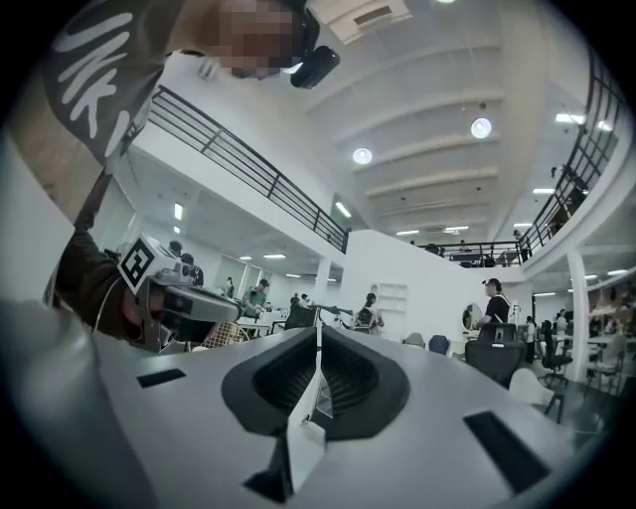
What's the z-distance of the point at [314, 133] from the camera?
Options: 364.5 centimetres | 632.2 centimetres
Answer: 364.5 centimetres
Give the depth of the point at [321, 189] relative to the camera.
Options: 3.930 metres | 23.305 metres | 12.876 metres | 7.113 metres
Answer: 3.930 metres
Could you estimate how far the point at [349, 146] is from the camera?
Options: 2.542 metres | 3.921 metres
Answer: 3.921 metres
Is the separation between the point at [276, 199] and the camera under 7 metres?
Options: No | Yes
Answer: Yes
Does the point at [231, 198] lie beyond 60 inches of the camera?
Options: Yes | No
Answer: Yes
